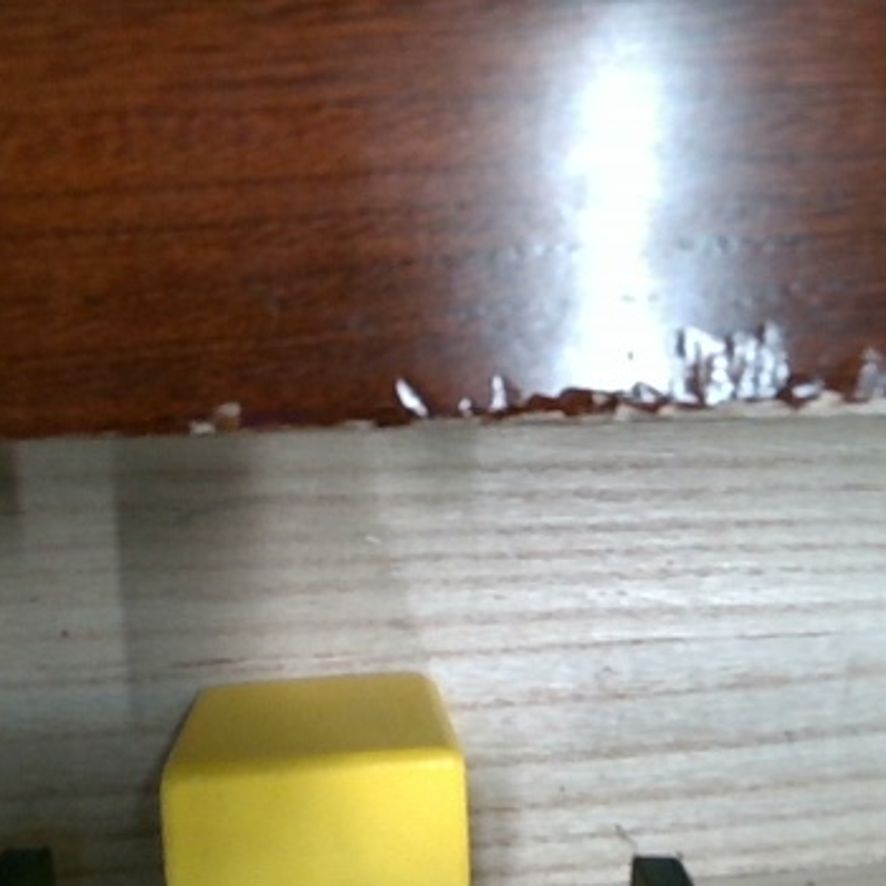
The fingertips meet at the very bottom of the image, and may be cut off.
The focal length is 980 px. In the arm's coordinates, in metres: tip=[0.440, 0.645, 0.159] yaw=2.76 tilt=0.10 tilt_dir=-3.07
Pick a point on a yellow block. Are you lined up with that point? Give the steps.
Yellow block: at (312, 791)
Spot straight below the gripper: (352, 879)
Gap right in the image: about -0.006 m
Gap up in the image: about 0.017 m
Image right, in the arm's axes = (cos(yaw), sin(yaw)) = (cos(2.76), sin(2.76)) = (-0.928, 0.372)
Image up, in the arm's axes = (-sin(yaw), cos(yaw)) = (-0.372, -0.928)
Move = gap right * image right + gap up * image up = -0.006 * (-0.928, 0.372) + 0.017 * (-0.372, -0.928) = (-0.001, -0.018) m
Target = tip + move = (0.440, 0.645) + (-0.001, -0.018) = (0.439, 0.627) m
Length of the move = sqrt((-0.001)^2 + (-0.018)^2) = 0.018 m
Lined up (within 0.02 m)? 0.018 < 0.02, so yes
